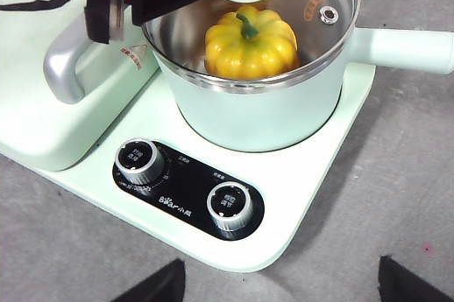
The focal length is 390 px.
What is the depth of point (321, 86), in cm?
28.8
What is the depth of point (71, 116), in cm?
31.5
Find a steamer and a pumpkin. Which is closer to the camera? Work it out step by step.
Steamer: pixel (256, 107), depth ≈ 27.7 cm
Pumpkin: pixel (250, 45), depth ≈ 32.1 cm
Comparison: 27.7 < 32.1
Answer: steamer
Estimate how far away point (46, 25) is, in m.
0.359
